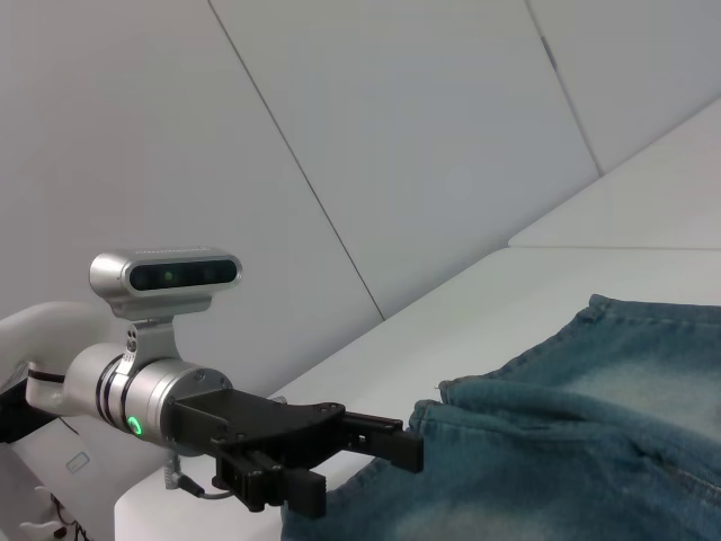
Depth comparison of pixel <204, 129> and the shorts seen at <563, 452>: the farther is pixel <204, 129>.
The depth of pixel <32, 275> is 79.1 centimeters.
Pixel <518, 69> and pixel <673, 27> sit about 26.4 centimeters from each other.
